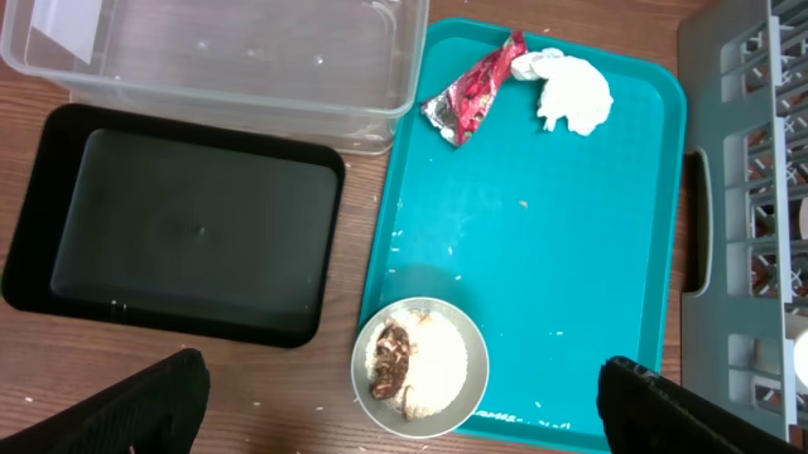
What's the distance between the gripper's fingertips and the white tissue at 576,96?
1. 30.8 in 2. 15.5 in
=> 2
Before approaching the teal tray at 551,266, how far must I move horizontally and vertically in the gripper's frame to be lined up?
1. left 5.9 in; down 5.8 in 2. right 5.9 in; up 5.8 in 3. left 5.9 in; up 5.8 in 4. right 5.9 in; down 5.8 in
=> 4
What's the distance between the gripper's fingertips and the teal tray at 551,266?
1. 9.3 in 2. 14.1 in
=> 2
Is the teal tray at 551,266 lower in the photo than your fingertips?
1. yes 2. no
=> 2
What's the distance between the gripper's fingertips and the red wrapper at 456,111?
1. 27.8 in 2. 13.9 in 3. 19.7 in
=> 2
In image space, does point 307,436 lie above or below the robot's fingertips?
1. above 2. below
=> 2
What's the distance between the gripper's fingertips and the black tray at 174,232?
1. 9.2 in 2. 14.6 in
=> 2
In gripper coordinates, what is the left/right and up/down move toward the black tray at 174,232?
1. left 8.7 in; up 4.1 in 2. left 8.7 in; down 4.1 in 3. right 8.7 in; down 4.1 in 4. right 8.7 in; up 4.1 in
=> 2
